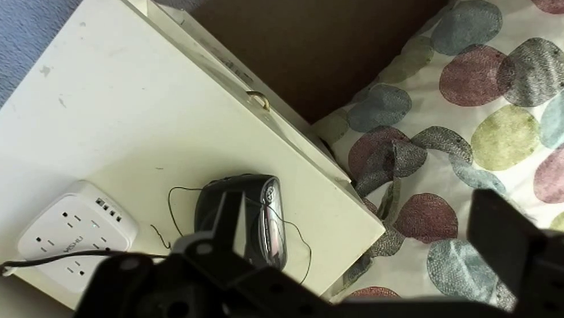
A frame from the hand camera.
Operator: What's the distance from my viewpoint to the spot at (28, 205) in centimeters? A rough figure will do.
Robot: 52
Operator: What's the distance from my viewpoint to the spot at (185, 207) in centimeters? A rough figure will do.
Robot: 53
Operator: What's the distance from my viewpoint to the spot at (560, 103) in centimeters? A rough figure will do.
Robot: 82
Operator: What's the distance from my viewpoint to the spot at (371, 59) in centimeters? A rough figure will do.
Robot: 114
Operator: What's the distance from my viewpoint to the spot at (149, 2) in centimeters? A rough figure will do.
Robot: 62
